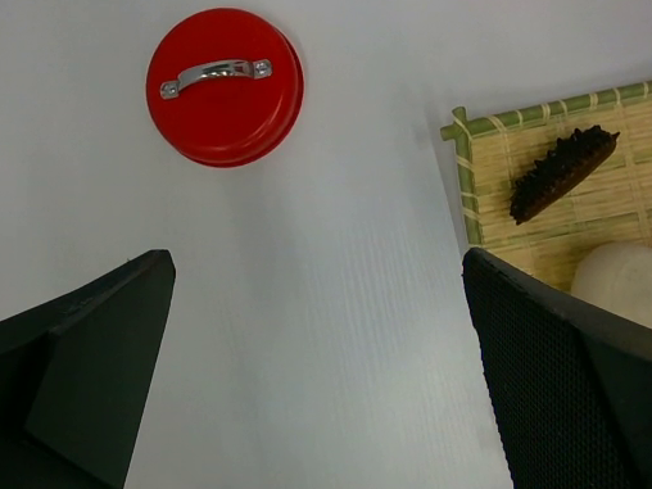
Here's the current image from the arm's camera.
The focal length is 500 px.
how far left-right is the red lid @ 231,107 relative to the hand
A rough figure will do. Tell me briefly.
Looks like 5 cm left.

How far must you still advance to be level with the red lid @ 231,107? A rough figure will do. Tell me briefly.
About 18 cm.

